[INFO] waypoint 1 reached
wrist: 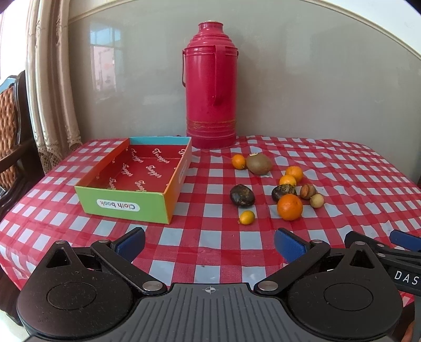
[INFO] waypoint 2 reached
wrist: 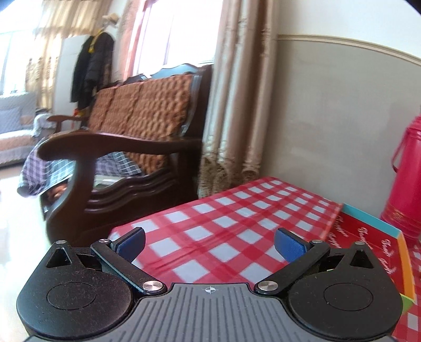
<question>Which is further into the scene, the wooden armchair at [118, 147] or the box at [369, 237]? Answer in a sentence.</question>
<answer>Looking at the wooden armchair at [118, 147] and the box at [369, 237], the one further back is the wooden armchair.</answer>
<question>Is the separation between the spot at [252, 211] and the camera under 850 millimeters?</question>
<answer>Yep</answer>
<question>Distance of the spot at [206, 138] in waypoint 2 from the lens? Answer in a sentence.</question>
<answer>The camera's distance to the spot at [206, 138] in waypoint 2 comes out to 694 millimeters.</answer>
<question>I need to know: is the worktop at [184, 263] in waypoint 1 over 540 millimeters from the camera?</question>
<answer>Nope</answer>
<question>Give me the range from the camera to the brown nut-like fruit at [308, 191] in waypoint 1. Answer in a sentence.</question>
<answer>The brown nut-like fruit at [308, 191] in waypoint 1 is at a depth of 326 millimeters.</answer>
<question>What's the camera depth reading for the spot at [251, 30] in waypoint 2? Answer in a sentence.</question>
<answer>The spot at [251, 30] in waypoint 2 has a depth from the camera of 511 millimeters.</answer>
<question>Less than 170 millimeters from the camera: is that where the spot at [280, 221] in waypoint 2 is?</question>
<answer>Nope</answer>
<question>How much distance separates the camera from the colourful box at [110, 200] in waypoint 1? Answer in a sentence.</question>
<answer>From where the picture was taken, the colourful box at [110, 200] in waypoint 1 is about 274 millimeters away.</answer>
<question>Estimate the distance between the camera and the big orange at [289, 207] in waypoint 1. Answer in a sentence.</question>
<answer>The big orange at [289, 207] in waypoint 1 has a depth from the camera of 279 millimeters.</answer>
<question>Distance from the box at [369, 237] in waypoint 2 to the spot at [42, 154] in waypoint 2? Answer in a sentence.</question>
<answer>A straight line from the spot at [42, 154] in waypoint 2 to the box at [369, 237] in waypoint 2 would be 786 millimeters long.</answer>
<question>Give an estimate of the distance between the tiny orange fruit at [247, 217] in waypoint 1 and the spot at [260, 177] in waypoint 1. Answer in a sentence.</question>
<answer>The Euclidean distance from the tiny orange fruit at [247, 217] in waypoint 1 to the spot at [260, 177] in waypoint 1 measures 153 millimeters.</answer>
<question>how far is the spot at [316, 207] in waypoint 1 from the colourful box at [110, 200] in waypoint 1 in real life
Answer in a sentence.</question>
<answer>distance from the colourful box at [110, 200] in waypoint 1 to the spot at [316, 207] in waypoint 1 is roughly 343 millimeters</answer>
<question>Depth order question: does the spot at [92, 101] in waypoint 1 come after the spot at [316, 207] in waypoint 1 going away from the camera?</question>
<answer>Yep</answer>
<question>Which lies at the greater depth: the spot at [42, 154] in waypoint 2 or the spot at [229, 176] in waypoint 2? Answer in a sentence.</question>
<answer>Of the spot at [42, 154] in waypoint 2 and the spot at [229, 176] in waypoint 2, the more distant from the viewpoint is the spot at [229, 176] in waypoint 2.</answer>
